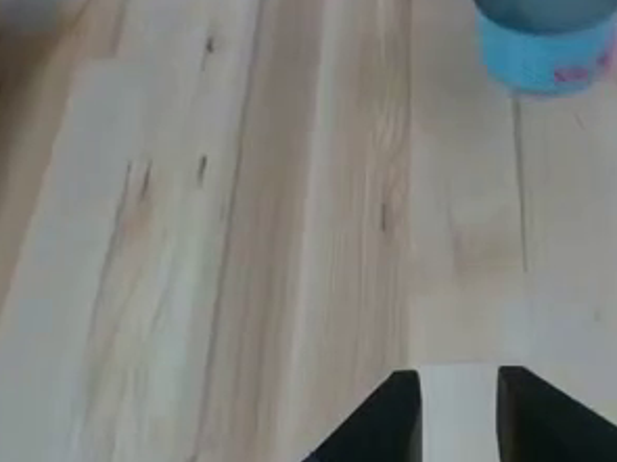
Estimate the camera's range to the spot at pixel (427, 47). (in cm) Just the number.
31.6
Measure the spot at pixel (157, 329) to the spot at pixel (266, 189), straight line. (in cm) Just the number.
7.4
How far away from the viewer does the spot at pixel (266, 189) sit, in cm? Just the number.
29.8
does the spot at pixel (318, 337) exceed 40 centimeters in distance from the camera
No
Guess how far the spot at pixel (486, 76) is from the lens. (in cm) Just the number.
29.7
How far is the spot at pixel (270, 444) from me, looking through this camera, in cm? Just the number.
23.8
